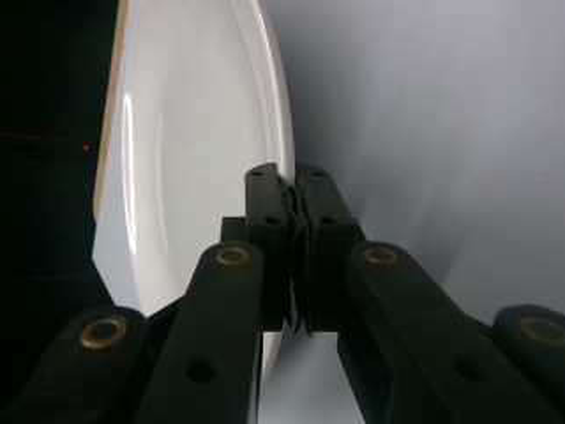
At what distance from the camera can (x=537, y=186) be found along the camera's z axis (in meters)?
0.09

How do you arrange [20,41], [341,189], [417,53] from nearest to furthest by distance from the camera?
[417,53]
[341,189]
[20,41]

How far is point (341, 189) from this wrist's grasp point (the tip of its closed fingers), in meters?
0.03

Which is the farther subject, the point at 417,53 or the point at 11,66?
the point at 11,66

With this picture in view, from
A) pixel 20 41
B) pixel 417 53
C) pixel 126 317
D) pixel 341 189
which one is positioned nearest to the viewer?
pixel 126 317

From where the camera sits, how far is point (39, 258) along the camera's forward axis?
1307mm

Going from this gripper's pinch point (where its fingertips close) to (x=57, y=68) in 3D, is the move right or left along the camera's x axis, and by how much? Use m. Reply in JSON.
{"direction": "left", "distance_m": 0.758}

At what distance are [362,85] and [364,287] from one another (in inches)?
2.97

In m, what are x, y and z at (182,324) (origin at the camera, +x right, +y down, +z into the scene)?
(-0.016, 0.018, 0.060)

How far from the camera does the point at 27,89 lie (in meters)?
1.20

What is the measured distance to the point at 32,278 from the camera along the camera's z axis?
1.27 m

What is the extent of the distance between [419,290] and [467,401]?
22mm

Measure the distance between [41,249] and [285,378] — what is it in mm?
1445

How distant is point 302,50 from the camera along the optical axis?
14.3cm

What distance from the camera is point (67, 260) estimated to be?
1353 mm

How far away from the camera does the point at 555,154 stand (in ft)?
0.28

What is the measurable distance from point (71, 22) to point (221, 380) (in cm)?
150.0

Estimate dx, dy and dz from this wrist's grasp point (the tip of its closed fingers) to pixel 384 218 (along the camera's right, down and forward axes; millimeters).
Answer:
(27, -5, 5)

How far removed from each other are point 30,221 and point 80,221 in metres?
0.16

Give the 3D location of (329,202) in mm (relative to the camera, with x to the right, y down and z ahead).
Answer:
(11, -2, 94)

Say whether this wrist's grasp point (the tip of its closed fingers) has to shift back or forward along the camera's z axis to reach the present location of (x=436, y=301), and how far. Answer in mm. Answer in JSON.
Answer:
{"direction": "back", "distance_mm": 48}

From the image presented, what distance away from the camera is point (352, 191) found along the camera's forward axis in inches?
4.98

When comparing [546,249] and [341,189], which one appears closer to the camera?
[546,249]

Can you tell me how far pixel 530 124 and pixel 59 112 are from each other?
1.47m

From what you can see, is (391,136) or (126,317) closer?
(126,317)

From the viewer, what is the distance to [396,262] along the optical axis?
0.08 metres

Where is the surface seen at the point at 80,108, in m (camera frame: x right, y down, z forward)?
(-0.710, -0.363, 1.292)
